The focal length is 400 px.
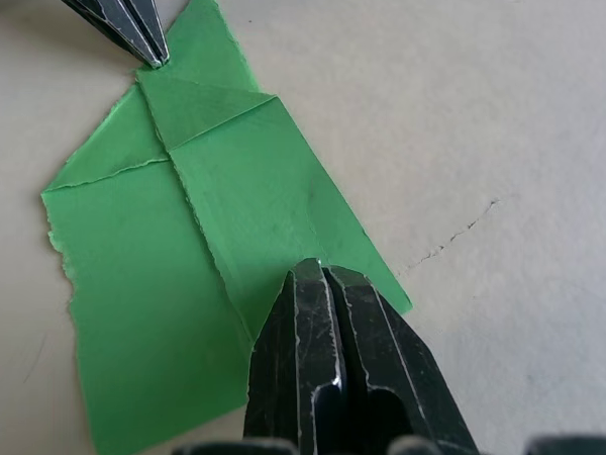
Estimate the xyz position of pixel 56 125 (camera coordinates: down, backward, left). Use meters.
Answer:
(-0.032, -0.122, 0.078)

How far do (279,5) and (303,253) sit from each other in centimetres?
9.8

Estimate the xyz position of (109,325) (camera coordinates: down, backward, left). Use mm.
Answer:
(25, -99, 49)

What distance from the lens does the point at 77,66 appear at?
0.431ft

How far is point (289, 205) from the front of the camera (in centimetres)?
11.3

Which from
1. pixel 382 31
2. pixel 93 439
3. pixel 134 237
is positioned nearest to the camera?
pixel 93 439

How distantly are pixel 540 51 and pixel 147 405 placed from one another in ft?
0.551

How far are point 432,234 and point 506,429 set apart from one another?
2.00 inches

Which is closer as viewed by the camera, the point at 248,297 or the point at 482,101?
the point at 248,297

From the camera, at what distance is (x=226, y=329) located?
0.099m

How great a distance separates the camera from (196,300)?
0.335ft

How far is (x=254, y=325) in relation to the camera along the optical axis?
100 mm

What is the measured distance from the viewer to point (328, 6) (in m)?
0.146

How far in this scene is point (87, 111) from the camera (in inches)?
4.92

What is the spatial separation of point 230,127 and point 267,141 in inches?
0.50

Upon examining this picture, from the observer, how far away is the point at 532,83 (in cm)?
13.5

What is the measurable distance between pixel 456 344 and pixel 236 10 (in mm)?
134

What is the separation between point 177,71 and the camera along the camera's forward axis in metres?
0.133

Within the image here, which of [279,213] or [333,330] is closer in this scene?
[333,330]

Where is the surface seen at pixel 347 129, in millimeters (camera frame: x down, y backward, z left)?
(-31, -125, -14)

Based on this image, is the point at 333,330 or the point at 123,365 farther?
the point at 123,365

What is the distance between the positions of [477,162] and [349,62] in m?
0.054

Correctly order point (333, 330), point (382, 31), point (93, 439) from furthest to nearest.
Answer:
point (382, 31) → point (93, 439) → point (333, 330)
